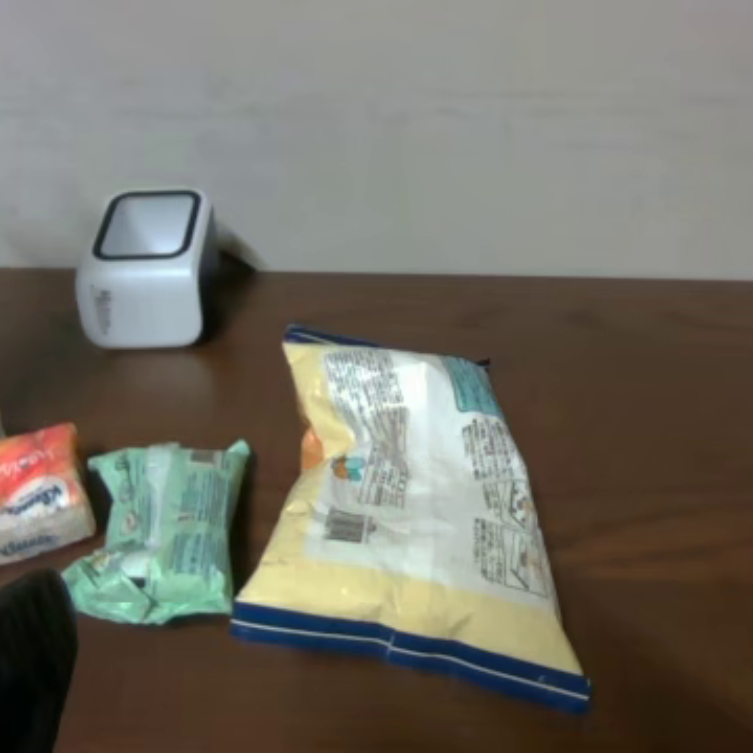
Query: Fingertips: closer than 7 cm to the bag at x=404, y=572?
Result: no
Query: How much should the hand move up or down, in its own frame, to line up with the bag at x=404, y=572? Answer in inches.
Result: down: 3.8
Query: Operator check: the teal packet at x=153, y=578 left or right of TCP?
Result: left
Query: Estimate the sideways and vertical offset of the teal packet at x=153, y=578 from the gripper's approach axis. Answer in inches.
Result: left: 4.1, down: 4.7
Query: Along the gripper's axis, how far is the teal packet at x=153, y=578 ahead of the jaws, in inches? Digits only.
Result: 5.7
